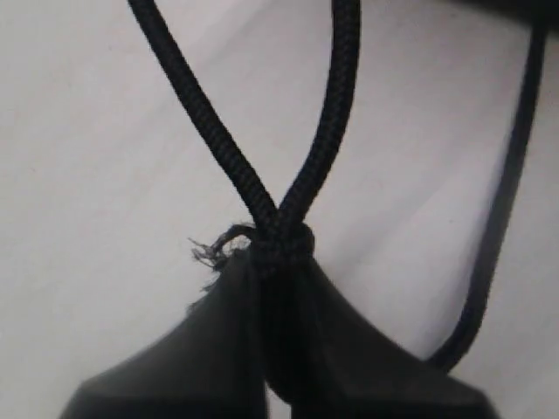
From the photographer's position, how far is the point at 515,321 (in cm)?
19.0

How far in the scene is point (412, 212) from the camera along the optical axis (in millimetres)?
213

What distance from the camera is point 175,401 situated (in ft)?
0.165

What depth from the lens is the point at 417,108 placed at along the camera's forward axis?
22.7 centimetres

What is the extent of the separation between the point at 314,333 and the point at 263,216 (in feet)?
0.144

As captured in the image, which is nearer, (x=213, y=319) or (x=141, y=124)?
(x=213, y=319)

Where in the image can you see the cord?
[216, 147]

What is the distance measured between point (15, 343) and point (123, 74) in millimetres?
178

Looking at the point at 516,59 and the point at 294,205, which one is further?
the point at 516,59

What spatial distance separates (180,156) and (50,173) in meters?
0.093

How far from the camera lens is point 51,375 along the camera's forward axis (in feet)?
0.803

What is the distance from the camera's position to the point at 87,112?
28.9cm

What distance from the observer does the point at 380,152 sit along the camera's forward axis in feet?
0.741

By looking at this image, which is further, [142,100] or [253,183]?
[142,100]

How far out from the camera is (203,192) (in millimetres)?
249

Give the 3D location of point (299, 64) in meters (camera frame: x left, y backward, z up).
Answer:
(-0.012, -0.254, 0.074)

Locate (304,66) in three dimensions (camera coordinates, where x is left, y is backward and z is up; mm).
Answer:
(-16, -253, 73)

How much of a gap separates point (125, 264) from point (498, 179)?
8.05 inches
